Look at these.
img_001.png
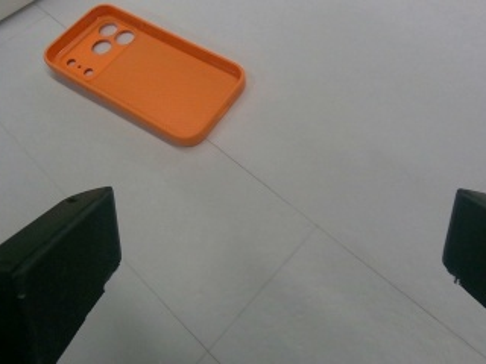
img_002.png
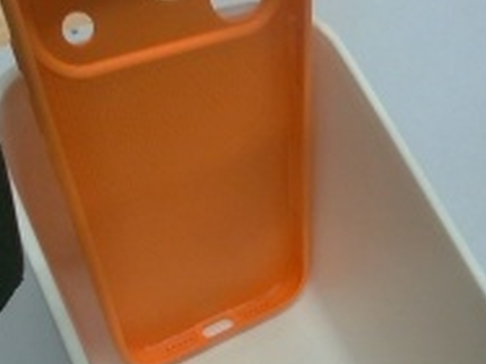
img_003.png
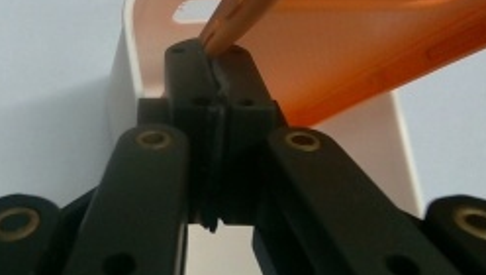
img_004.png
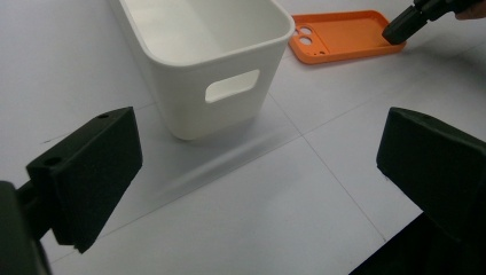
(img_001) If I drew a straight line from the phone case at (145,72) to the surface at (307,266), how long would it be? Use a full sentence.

The 3D distance between the phone case at (145,72) and the surface at (307,266) comes to 0.189 m.

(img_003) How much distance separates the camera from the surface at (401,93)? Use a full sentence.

The z-distance from the camera to the surface at (401,93) is 0.287 m.

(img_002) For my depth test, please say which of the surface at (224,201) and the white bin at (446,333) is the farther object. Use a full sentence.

Of the surface at (224,201) and the white bin at (446,333), the one sitting further away is the surface at (224,201).

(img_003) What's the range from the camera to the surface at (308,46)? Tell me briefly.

The depth of the surface at (308,46) is 0.147 m.

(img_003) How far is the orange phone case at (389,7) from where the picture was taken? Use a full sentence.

The distance from the camera to the orange phone case at (389,7) is 0.132 m.

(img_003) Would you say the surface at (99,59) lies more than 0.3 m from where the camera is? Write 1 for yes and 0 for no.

0

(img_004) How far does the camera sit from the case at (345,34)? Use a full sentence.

Relative to the camera, the case at (345,34) sits at a depth of 0.315 m.

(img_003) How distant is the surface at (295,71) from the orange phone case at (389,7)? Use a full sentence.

The distance from the orange phone case at (389,7) to the surface at (295,71) is 0.042 m.

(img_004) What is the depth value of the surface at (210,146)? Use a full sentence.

From the lens, the surface at (210,146) is about 0.213 m away.

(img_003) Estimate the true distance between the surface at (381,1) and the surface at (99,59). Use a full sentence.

The estimated distance from the surface at (99,59) to the surface at (381,1) is 0.144 m.

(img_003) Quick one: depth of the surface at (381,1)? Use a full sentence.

The surface at (381,1) appears at a camera distance of 0.128 m.

